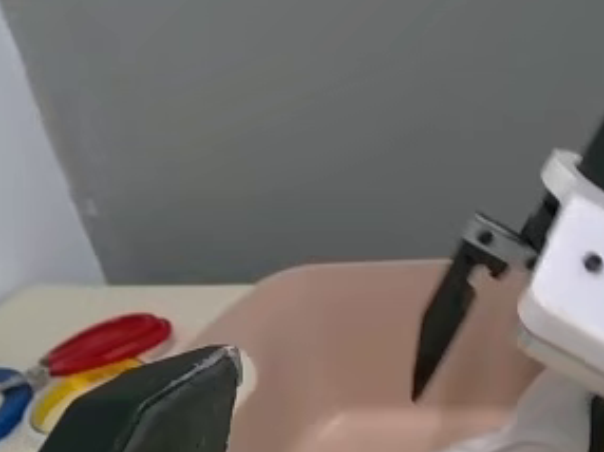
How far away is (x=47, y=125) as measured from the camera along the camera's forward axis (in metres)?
0.85

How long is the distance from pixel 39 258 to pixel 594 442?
0.65m

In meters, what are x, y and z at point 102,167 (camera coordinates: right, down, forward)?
(-0.186, -0.054, 0.846)

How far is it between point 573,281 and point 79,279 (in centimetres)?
73.2

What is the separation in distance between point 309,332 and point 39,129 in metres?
0.49

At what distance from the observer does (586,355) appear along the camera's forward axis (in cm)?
20.9

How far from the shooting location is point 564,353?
0.705 feet

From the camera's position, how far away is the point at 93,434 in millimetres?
73

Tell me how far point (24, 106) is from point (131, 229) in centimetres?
14.7

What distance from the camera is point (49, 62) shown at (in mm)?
813

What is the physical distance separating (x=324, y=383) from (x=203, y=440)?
1.224 feet

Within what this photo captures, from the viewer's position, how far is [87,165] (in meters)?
0.85

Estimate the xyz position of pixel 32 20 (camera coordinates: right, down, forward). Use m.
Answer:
(-0.232, -0.180, 0.800)

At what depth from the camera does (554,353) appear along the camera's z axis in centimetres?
21.8

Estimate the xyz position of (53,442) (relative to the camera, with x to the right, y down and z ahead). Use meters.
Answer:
(-0.021, 0.018, 0.073)

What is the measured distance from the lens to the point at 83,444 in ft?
0.24

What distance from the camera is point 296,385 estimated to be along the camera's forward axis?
1.479 feet
